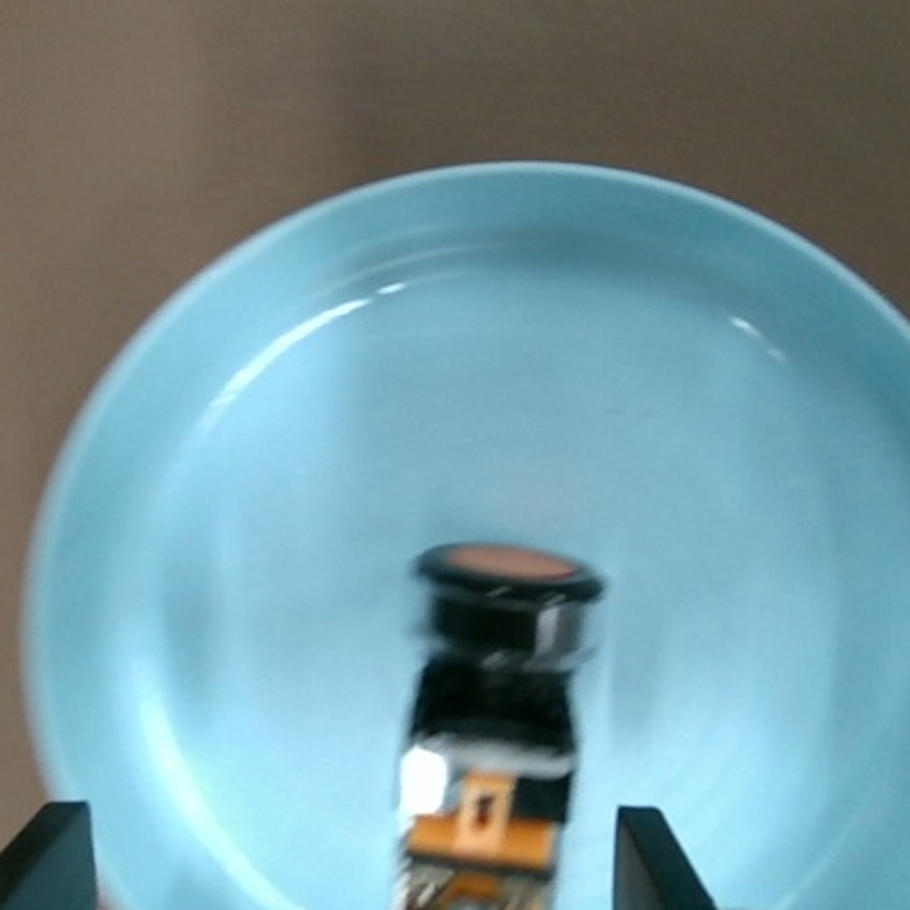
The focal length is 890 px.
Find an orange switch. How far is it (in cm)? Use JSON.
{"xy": [497, 729], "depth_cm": 15.5}
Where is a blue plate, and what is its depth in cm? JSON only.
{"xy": [773, 419], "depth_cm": 16.2}
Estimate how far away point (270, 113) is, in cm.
17.1
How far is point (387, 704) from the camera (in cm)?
18.0
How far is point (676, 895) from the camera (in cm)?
12.1
